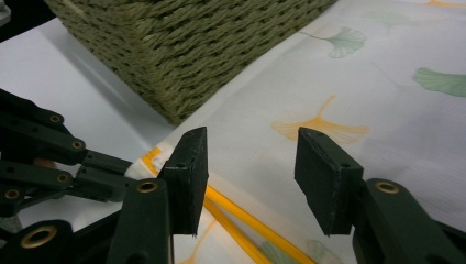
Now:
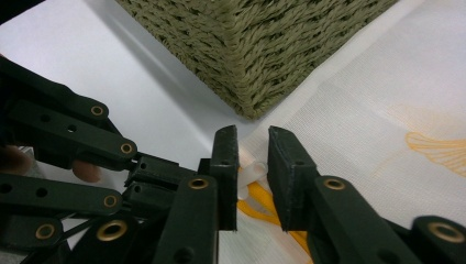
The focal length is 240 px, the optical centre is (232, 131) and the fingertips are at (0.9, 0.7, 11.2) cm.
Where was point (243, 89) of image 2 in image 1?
[166, 103]
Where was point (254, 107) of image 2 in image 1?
[181, 117]
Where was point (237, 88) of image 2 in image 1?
[163, 102]
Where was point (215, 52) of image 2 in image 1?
[145, 77]
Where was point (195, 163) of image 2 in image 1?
[133, 158]
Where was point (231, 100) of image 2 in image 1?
[163, 113]
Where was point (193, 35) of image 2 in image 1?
[131, 66]
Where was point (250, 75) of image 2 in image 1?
[169, 92]
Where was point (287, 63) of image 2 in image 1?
[201, 84]
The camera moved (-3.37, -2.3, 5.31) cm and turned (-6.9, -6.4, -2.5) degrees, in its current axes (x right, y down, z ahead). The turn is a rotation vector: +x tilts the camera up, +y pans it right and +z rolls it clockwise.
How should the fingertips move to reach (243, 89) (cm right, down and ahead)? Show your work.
Match in image 1: (166, 103)
Lens distortion: small
With the camera's turn undone = (166, 103) rotated by (6.9, 6.4, 2.5) degrees = (195, 72)
Parallax in x = 195 − 243 = -48 px
Pixels from centre = 195 − 232 = -37 px
Depth = (focal length × move right − pixels from centre × move ahead) / parallax = (240 × (-3.37) − (-37) × 5.31) / (-48) = (-808.8 − (-196.47)) / (-48) = -612.33 / (-48) = 12.8 cm
Right of the camera = (x − centre x) × depth / focal length = (243 − 232) × 12.8 / 240 = 0.6 cm
Down from the camera = (y − centre y) × depth / focal length = (89 − 131) × 12.8 / 240 = -2.2 cm
From the fingertips = (right, down, depth) − fingertips = (0.6, -2.2, 12.8) − (0.9, 0.7, 11.2) = (-0.3, -2.9, 1.6) cm
If I closed now, would that point be between the fingertips? no
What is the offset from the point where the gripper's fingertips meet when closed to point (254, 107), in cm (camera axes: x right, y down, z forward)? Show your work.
Match in image 1: (181, 117)
Lens distortion: small
With the camera's turn undone = (181, 117) rotated by (6.9, 6.4, 2.5) degrees = (209, 86)
Parallax in x = 209 − 254 = -45 px
Pixels from centre = 209 − 232 = -23 px
Depth = (focal length × move right − pixels from centre × move ahead) / parallax = (240 × (-3.37) − (-23) × 5.31) / (-45) = (-808.8 − (-122.13)) / (-45) = -686.67 / (-45) = 15.3 cm
Right of the camera = (x − centre x) × depth / focal length = (254 − 232) × 15.3 / 240 = 1.4 cm
Down from the camera = (y − centre y) × depth / focal length = (107 − 131) × 15.3 / 240 = -1.5 cm
From the fingertips = (right, down, depth) − fingertips = (1.4, -1.5, 15.3) − (0.9, 0.7, 11.2) = (0.5, -2.2, 4.1) cm
If I closed now, would that point be between the fingertips? no
